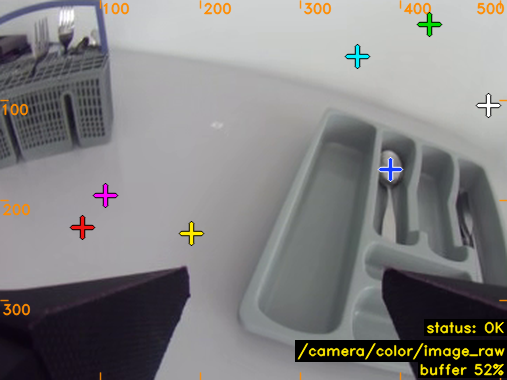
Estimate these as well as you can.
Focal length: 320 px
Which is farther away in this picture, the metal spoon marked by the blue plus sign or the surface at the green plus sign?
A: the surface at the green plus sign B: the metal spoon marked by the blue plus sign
A: the surface at the green plus sign
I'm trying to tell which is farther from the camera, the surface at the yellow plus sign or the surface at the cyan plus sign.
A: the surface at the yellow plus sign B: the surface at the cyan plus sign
B: the surface at the cyan plus sign
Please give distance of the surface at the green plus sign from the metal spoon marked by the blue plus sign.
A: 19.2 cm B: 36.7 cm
B: 36.7 cm
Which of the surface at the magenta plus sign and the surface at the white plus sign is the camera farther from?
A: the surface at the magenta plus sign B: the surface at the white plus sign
B: the surface at the white plus sign
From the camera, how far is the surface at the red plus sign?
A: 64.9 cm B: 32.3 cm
B: 32.3 cm
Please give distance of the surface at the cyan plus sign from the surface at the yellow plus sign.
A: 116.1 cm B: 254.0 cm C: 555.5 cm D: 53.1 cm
D: 53.1 cm
